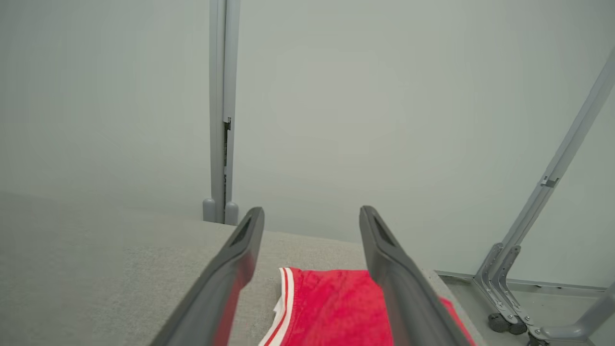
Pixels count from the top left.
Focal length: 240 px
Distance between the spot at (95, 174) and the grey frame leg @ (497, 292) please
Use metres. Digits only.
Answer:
1.431
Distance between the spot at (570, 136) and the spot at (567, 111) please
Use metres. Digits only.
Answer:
0.077
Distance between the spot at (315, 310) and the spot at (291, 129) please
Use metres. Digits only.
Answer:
0.493
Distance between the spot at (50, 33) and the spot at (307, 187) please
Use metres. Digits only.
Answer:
0.786
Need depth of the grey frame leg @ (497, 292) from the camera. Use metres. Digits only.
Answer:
0.846
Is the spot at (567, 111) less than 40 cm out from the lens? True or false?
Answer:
False
